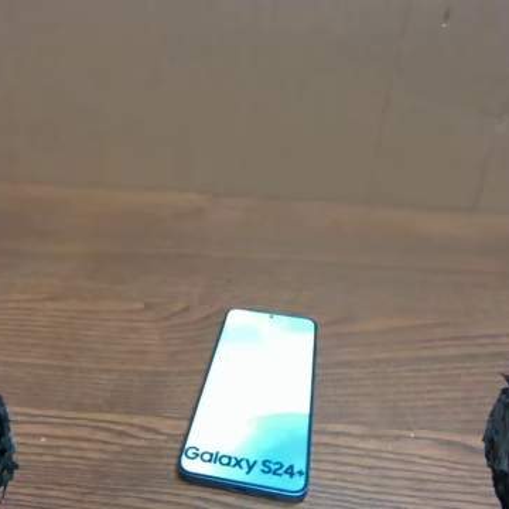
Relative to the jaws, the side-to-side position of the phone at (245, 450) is 0.6 cm right.
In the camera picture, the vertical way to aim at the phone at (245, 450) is down.
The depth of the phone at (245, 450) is 27.1 cm.
